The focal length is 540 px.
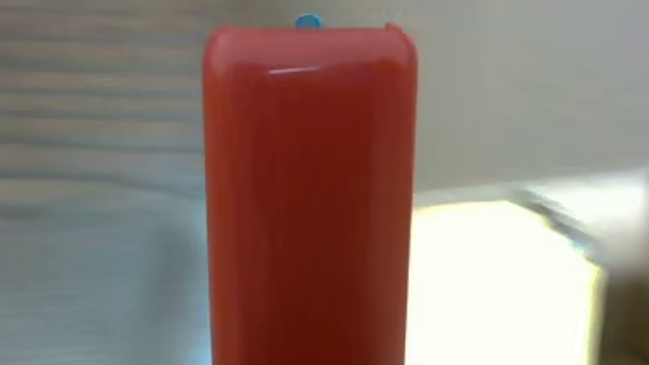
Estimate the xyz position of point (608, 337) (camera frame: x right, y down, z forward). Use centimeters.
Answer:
(15.2, 8.4, 29.1)

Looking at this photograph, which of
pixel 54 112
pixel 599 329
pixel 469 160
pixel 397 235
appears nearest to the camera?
pixel 397 235

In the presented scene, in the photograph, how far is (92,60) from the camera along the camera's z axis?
23.0 centimetres

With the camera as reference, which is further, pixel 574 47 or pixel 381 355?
pixel 574 47

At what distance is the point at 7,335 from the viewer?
0.263 metres

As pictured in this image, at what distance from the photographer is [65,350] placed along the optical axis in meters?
0.268

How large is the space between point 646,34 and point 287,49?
24.6 cm

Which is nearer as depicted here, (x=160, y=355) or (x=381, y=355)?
(x=381, y=355)

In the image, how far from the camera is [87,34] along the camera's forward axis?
227 millimetres

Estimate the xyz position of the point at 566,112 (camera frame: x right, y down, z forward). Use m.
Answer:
(0.110, -0.031, 0.255)

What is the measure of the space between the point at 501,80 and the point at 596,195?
7.7 centimetres

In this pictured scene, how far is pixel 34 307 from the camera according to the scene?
25.9 centimetres

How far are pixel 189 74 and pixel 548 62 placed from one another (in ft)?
0.517

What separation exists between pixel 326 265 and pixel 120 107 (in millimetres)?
203

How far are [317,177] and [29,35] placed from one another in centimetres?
21.6

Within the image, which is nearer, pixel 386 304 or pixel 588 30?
pixel 386 304

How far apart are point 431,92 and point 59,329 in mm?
216

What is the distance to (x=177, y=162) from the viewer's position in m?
0.246

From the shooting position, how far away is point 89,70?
23.1 centimetres

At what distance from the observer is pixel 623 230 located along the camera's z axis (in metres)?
0.275

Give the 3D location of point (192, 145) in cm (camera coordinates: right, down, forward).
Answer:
(-6.0, -1.6, 24.4)

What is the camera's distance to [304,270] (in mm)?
60

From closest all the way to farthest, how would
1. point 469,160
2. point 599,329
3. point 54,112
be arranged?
1. point 54,112
2. point 469,160
3. point 599,329
